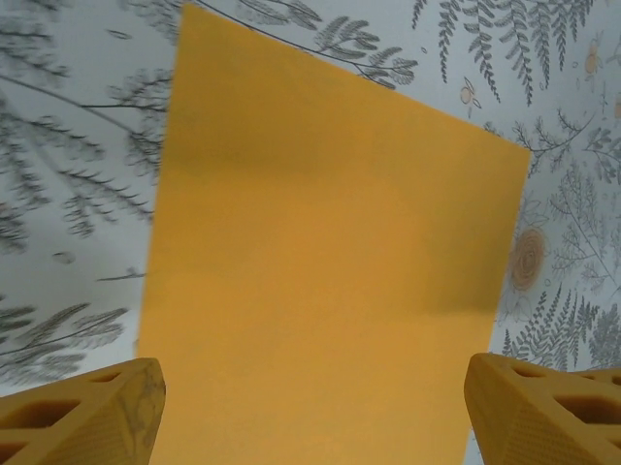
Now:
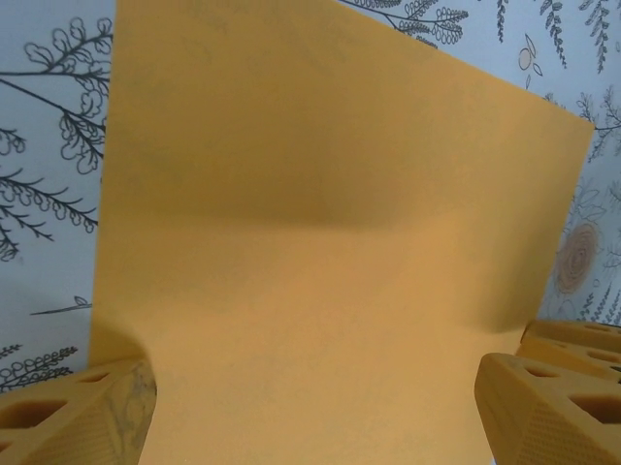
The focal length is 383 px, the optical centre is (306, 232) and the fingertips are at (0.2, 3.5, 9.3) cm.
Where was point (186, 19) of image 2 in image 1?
[215, 69]
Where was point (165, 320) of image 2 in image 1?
[196, 291]
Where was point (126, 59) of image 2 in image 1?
[178, 96]
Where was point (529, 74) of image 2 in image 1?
[470, 106]
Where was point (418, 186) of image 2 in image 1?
[386, 193]
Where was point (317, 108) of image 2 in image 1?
[306, 131]
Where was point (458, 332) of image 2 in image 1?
[427, 319]
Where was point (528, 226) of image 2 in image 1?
[481, 229]
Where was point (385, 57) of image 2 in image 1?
[355, 95]
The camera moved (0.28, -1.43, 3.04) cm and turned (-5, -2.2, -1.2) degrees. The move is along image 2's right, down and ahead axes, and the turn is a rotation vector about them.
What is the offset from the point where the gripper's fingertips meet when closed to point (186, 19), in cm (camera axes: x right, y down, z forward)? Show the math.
Same point in image 1: (215, 69)
Lens distortion: small
With the camera's turn undone = (215, 69) rotated by (5, 2.2, 1.2) degrees = (231, 28)
Shift in x = 231 − 186 = 45 px
Pixels from centre = 231 − 306 = -75 px
Depth = (focal length × move right − pixels from centre × move ahead) ÷ shift = (383 × 0.28 − (-75) × 3.04) ÷ 45 = (107.24 − (-228)) ÷ 45 = 335.24 ÷ 45 = 7.4 cm
Right of the camera = (x − centre x) × depth ÷ focal length = (186 − 306) × 7.4 ÷ 383 = -2.3 cm
Down from the camera = (y − centre y) × depth ÷ focal length = (19 − 232) × 7.4 ÷ 383 = -4.1 cm
From the fingertips = (right, down, depth) − fingertips = (-2.3, -4.1, 7.4) − (0.2, 3.5, 9.3) = (-2.5, -7.6, -1.9) cm
Is that point where the fingertips would close? no
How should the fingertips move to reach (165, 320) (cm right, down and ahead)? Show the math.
Same point in image 1: (196, 291)
Lens distortion: small
With the camera's turn undone = (196, 291) rotated by (5, 2.2, 1.2) degrees = (212, 255)
Shift in y = 255 − 320 = -65 px
Pixels from centre = 255 − 232 = 23 px
Depth = (focal length × move down − pixels from centre × move ahead) ÷ shift = (383 × (-1.43) − 23 × 3.04) ÷ (-65) = (-547.69 − 69.92) ÷ (-65) = -617.61 ÷ (-65) = 9.5 cm
Right of the camera = (x − centre x) × depth ÷ focal length = (165 − 306) × 9.5 ÷ 383 = -3.5 cm
Down from the camera = (y − centre y) × depth ÷ focal length = (320 − 232) × 9.5 ÷ 383 = 2.2 cm
From the fingertips = (right, down, depth) − fingertips = (-3.5, 2.2, 9.5) − (0.2, 3.5, 9.3) = (-3.7, -1.3, 0.2) cm
Is that point where the fingertips would close? maybe
